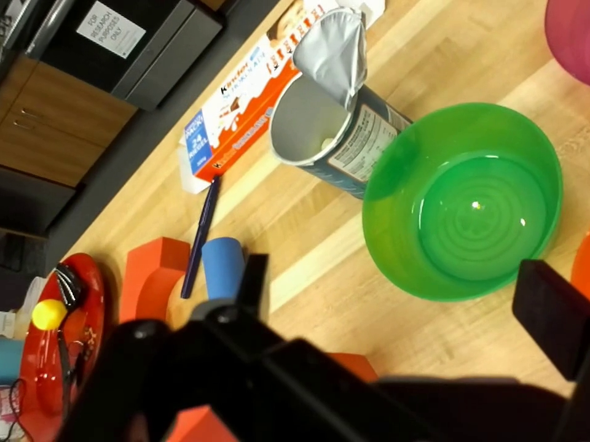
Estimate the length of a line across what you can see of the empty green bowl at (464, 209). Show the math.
True size ≈ 11.9 cm
Edge pixels: (384, 274), (539, 129)
Apparent size = √((539 − 384)² + (274 − 129)²) = 212 px
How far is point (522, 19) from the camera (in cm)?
31.8
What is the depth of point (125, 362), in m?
0.094
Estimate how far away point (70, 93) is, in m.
2.895
